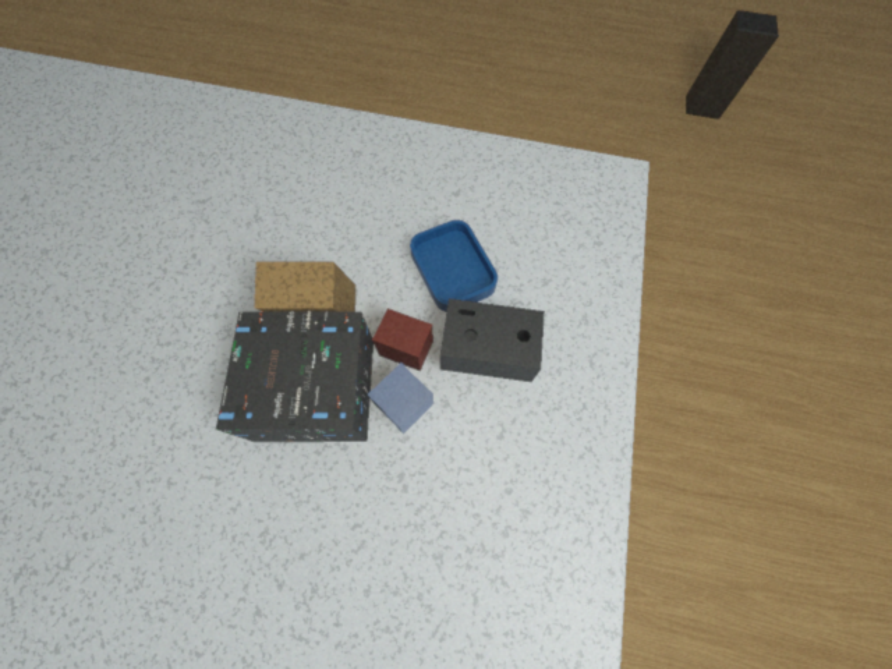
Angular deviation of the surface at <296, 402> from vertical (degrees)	90
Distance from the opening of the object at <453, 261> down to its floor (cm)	1.6
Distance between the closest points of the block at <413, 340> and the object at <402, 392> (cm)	1.0
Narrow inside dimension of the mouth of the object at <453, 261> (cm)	6.7
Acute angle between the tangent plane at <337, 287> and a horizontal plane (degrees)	88
